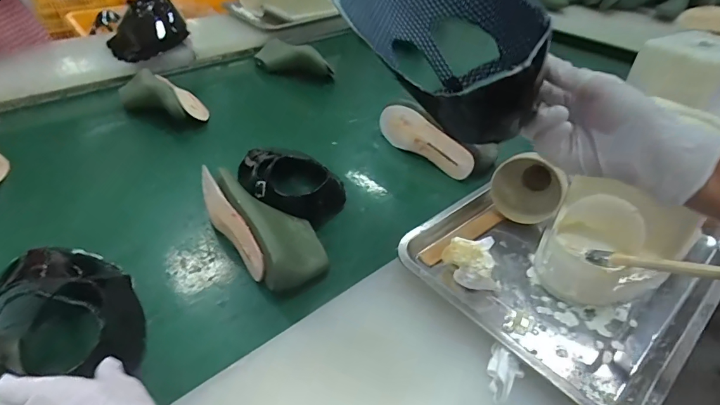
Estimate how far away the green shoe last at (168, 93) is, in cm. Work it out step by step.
Edges: (118, 93), (208, 110)
True span ≈ 19.9 cm
Span in pixels = sqrt((208 - 118)^2 + (110 - 93)^2) = 92 px
Focal length ≈ 400 px
Distance = focal length * true span / span in pixels = 400 * 19.9 / 92 = 86.5 cm
